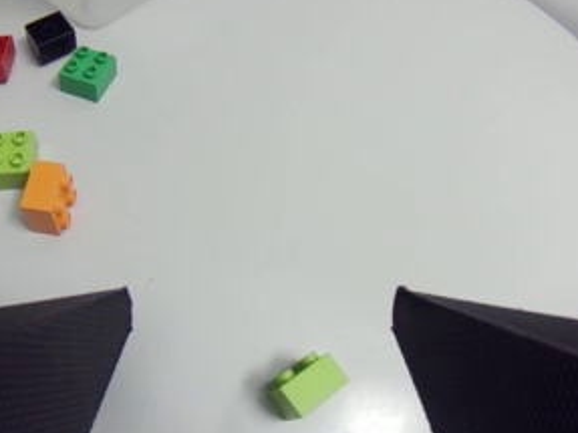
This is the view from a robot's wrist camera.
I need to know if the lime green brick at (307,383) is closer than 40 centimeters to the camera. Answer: yes
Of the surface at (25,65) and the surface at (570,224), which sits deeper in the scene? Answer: The surface at (570,224), I'd say.
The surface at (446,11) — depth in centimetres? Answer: Roughly 46.7 centimeters.
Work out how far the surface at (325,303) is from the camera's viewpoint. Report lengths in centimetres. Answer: Roughly 26.9 centimeters from the viewpoint.
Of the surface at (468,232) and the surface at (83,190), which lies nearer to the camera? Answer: That's the surface at (83,190).
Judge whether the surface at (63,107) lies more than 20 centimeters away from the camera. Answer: yes
